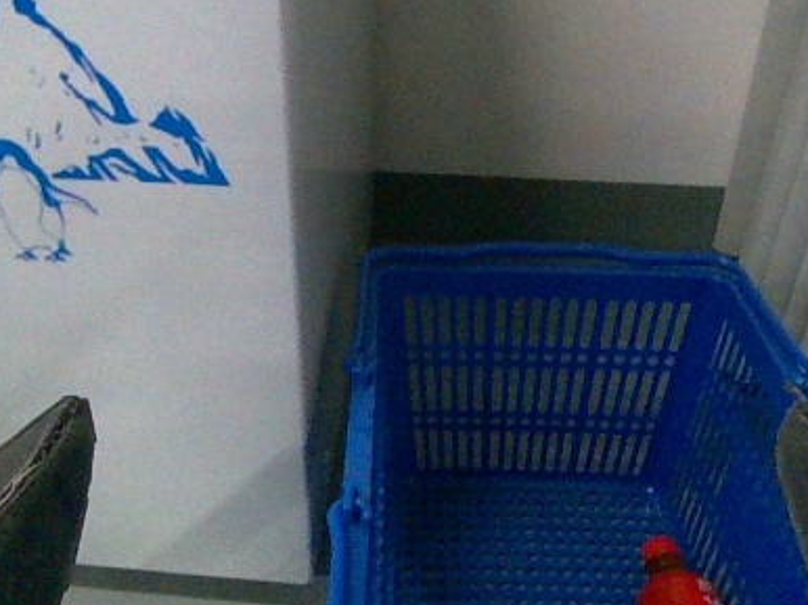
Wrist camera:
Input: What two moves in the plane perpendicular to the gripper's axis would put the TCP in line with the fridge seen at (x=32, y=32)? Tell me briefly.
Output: It's 18.9 cm left and 5.8 cm down.
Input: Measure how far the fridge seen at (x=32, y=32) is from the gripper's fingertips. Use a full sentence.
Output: The separation between the fingertips and the fridge seen at (x=32, y=32) measures 42.4 cm.
